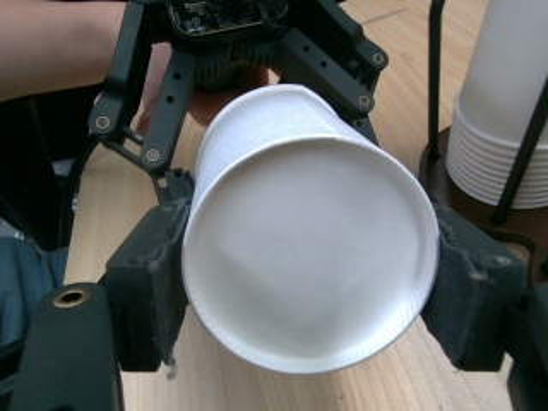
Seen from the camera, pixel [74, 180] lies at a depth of 39.3 centimeters.
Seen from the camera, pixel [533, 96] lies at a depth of 17.5 centimeters.
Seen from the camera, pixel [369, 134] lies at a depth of 16.2 centimeters.
